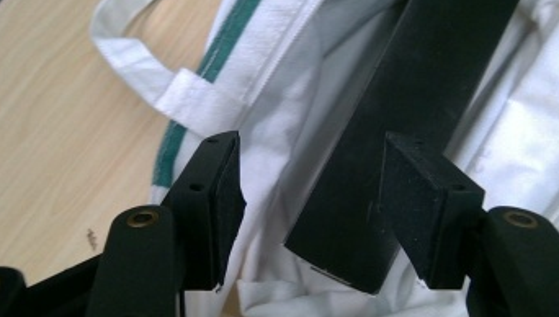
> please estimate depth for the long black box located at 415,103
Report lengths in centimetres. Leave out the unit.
16.7
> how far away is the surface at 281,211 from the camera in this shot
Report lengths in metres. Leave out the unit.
0.225
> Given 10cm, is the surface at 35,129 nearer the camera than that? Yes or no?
No
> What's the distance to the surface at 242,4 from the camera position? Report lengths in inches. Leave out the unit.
6.3
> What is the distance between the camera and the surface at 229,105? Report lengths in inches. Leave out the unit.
6.7
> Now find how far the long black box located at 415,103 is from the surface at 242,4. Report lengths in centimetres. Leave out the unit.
9.3
